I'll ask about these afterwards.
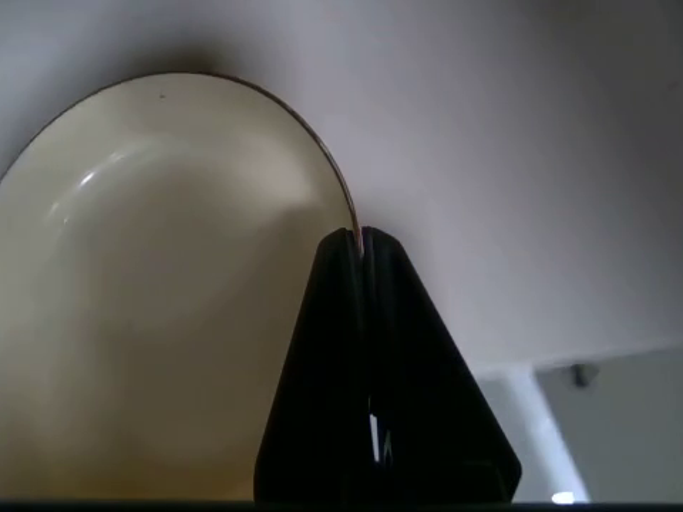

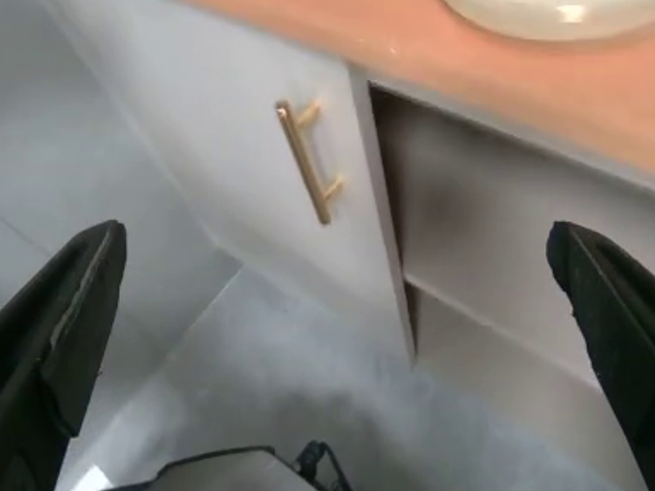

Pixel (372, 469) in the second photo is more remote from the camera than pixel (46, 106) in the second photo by 25.5 cm.
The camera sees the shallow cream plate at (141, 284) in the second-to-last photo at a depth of 19.4 cm.
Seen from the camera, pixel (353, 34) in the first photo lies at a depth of 21.3 cm.
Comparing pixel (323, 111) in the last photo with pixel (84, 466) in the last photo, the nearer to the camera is pixel (323, 111) in the last photo.
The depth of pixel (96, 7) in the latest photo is 50.6 cm.
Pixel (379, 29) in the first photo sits 21.2 cm from the camera.
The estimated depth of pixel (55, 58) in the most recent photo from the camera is 64.4 cm.
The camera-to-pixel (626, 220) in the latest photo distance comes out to 60.9 cm.
